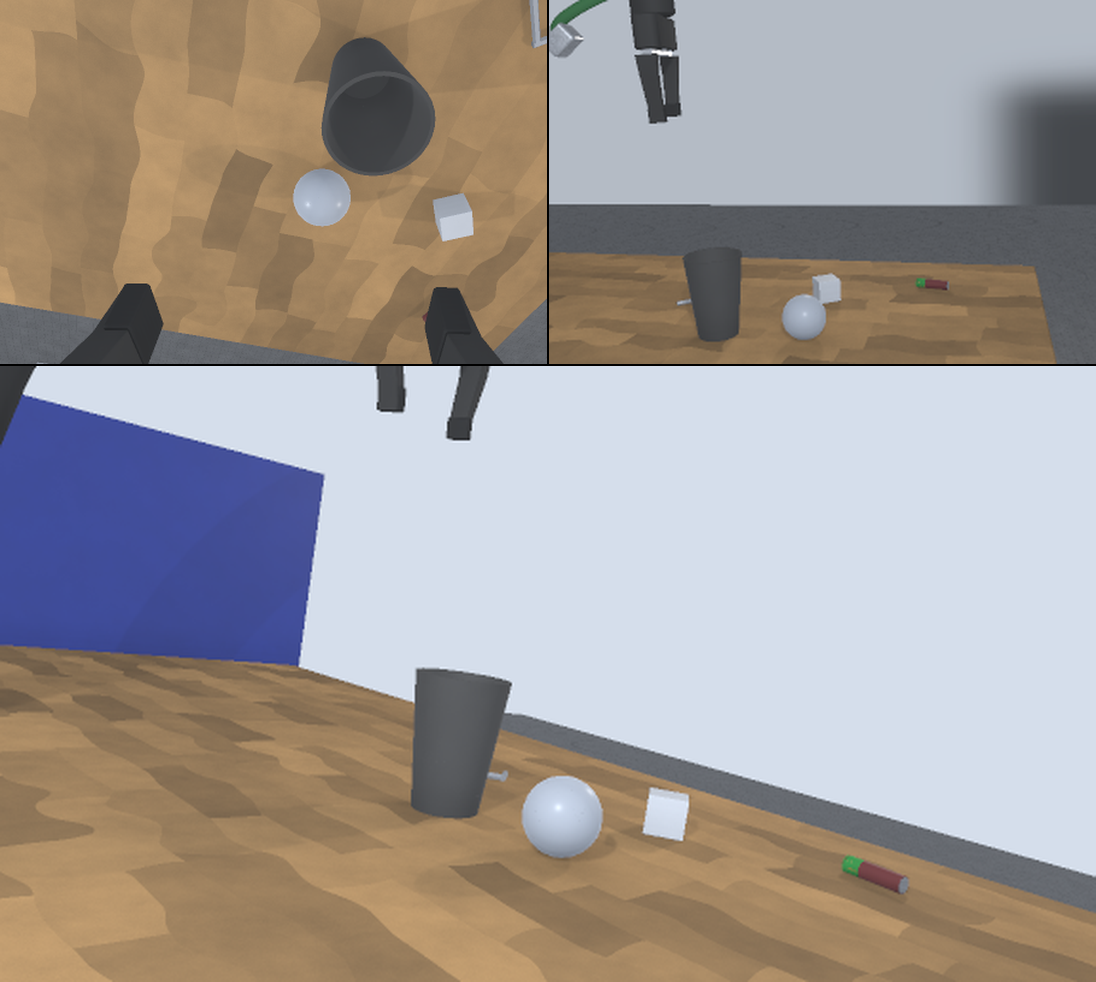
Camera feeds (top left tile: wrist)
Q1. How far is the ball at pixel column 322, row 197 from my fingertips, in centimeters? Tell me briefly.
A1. roughly 27.4 cm

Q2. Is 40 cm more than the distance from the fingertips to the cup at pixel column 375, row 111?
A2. Yes

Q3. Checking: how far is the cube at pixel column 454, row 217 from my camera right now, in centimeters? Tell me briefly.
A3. It's roughly 44.5 cm from the lens.

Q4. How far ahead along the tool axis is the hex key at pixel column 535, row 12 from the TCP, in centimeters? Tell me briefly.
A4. About 29.2 cm along the axis.

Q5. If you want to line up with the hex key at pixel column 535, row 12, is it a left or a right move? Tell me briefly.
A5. I'm going with right.

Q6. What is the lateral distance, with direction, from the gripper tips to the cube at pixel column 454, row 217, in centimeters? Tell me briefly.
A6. For the cube at pixel column 454, row 217: 13.7 cm to the right.

